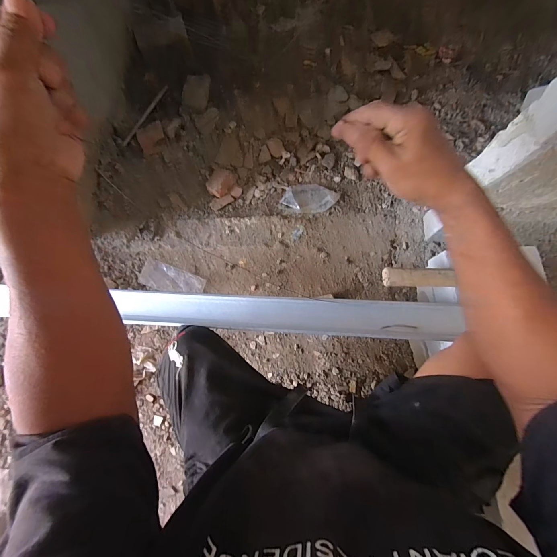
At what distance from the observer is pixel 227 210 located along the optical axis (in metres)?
0.900

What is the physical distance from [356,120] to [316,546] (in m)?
0.348

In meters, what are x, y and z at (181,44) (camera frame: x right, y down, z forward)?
(-0.373, -0.901, 1.091)

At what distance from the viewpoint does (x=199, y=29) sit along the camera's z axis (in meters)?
1.117

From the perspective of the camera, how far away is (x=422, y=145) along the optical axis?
239 mm

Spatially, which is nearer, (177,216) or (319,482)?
(319,482)

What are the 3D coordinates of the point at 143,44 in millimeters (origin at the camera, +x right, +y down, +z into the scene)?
(-509, -880, 1069)

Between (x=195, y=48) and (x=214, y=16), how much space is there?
0.190m

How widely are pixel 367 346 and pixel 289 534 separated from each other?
602mm

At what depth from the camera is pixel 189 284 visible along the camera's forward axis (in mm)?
837

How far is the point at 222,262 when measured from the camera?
84.9 centimetres

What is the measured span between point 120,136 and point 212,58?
46.9cm

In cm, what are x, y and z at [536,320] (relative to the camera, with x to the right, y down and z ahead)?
(21.0, 3.4, 23.2)

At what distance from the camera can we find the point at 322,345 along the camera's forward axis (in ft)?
2.577

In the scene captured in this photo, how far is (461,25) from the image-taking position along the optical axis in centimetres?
110.7

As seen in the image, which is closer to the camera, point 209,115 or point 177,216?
point 177,216

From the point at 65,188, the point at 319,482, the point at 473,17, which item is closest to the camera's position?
the point at 65,188

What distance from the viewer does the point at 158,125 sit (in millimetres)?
973

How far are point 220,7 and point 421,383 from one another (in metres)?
1.521

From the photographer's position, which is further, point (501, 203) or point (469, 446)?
point (501, 203)

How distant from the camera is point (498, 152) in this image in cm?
51.7

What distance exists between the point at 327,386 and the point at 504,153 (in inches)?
24.89

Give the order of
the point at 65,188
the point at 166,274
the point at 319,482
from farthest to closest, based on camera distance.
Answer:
the point at 166,274 > the point at 319,482 > the point at 65,188
